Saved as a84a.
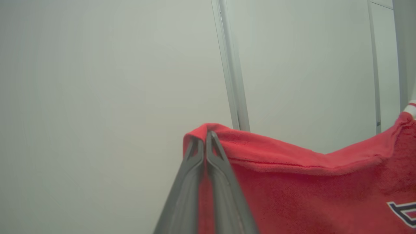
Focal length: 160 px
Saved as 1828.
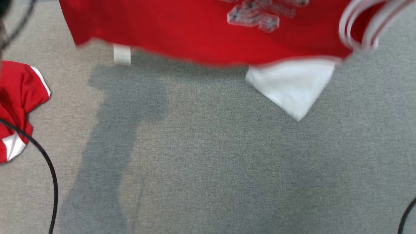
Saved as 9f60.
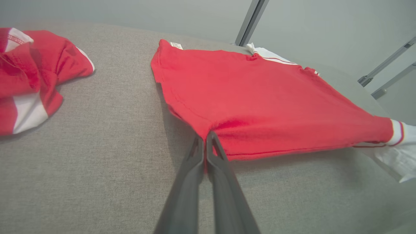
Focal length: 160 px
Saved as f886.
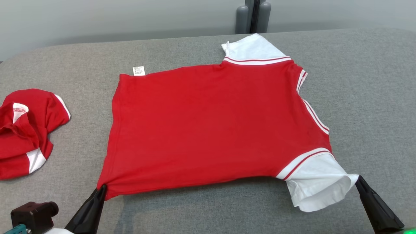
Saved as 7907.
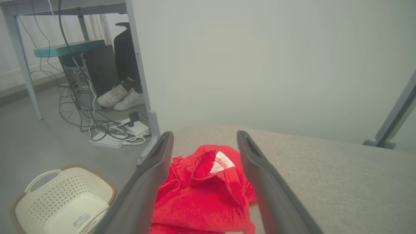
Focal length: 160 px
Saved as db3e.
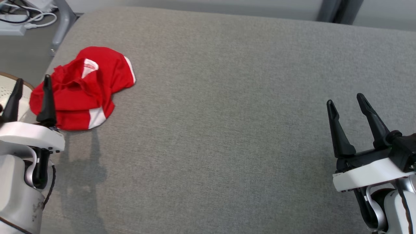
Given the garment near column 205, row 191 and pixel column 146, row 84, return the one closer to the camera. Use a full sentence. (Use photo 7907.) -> Out of the garment near column 205, row 191 and pixel column 146, row 84, closest to the camera is the garment near column 205, row 191.
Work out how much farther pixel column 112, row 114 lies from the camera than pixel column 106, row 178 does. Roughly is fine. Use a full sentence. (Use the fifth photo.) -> Relative to the camera, pixel column 112, row 114 is deeper than pixel column 106, row 178 by 28 inches.
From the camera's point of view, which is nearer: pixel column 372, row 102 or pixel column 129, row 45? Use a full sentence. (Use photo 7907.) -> Looking at pixel column 372, row 102 and pixel column 129, row 45, the camera sits closer to pixel column 372, row 102.
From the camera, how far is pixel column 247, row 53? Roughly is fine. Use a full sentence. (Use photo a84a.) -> The z-distance from the camera to pixel column 247, row 53 is 22 inches.
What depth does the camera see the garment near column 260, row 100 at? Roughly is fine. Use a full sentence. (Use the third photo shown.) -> Along the camera's viewing axis, the garment near column 260, row 100 is 11 inches out.
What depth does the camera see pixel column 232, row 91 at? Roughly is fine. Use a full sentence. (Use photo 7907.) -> In camera coordinates, pixel column 232, row 91 has a depth of 26 inches.
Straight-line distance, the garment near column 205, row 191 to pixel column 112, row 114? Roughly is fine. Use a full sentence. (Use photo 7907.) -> Pixel column 112, row 114 lies at a distance from the garment near column 205, row 191 of about 52 inches.
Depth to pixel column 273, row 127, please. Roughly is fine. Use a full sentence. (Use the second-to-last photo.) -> Relative to the camera, pixel column 273, row 127 sits at a depth of 27 inches.
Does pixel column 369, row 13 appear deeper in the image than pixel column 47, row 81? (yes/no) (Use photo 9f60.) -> yes
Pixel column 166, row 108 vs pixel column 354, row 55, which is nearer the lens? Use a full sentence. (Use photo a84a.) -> Of pixel column 166, row 108 and pixel column 354, row 55, the one in front from the camera's view is pixel column 166, row 108.
